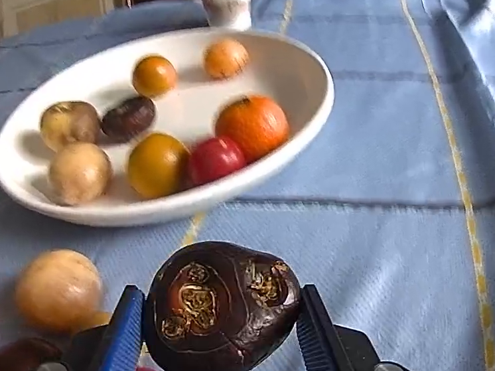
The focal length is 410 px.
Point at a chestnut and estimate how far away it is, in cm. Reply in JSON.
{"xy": [223, 311], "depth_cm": 11.0}
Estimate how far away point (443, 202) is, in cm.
21.6
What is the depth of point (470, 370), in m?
0.140
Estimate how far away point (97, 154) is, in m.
0.246
